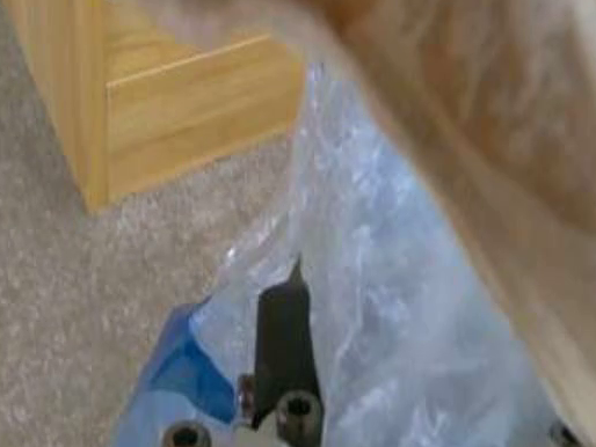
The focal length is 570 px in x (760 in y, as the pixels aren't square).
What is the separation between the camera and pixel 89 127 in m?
0.408

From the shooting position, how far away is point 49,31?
42.2 cm

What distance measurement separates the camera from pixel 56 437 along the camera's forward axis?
36.6cm

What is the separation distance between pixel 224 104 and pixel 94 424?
0.221m

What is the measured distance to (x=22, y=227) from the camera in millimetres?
437

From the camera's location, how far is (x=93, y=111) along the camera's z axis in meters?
0.402

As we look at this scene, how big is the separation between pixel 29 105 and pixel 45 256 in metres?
0.124

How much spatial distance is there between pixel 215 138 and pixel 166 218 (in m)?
0.069

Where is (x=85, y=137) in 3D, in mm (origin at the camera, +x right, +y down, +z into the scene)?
(-156, -47, 414)

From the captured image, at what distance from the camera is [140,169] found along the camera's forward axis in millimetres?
465

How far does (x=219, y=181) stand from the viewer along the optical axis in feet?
1.670

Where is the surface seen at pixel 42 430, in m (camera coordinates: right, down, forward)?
(-0.172, 0.104, 0.367)

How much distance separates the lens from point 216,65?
17.66 inches
